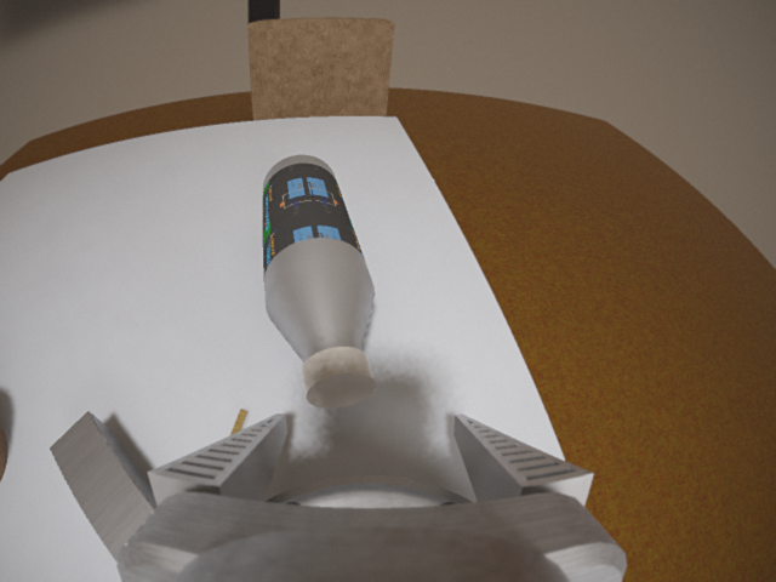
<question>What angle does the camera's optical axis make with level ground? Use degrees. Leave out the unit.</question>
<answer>45</answer>
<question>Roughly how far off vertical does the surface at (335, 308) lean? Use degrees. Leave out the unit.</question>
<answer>63</answer>
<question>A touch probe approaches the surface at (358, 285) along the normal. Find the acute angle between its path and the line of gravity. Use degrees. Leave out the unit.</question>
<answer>50</answer>
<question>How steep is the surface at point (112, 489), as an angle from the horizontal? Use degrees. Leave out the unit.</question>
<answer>0</answer>
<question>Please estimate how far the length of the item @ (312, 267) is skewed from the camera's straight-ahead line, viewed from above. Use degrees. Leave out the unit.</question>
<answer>21</answer>
